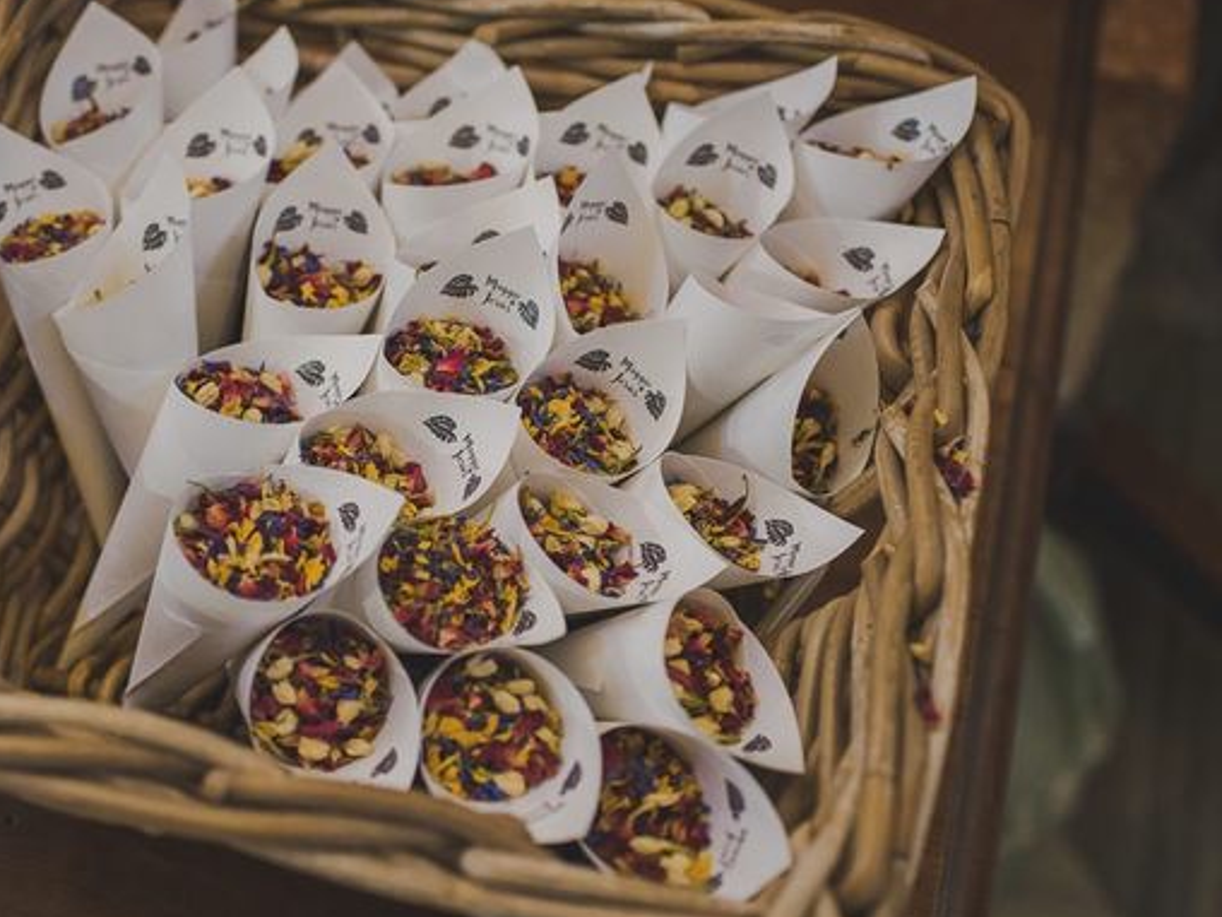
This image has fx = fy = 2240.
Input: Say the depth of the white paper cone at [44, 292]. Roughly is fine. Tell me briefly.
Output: About 32 inches from the camera.
